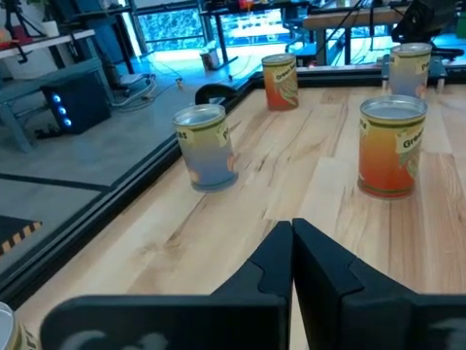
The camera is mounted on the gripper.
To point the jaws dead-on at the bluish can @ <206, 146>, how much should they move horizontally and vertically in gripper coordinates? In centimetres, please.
Left 7.8 cm / down 4.0 cm.
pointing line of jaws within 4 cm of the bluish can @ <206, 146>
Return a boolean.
False
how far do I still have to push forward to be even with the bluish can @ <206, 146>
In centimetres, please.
28.0 cm.
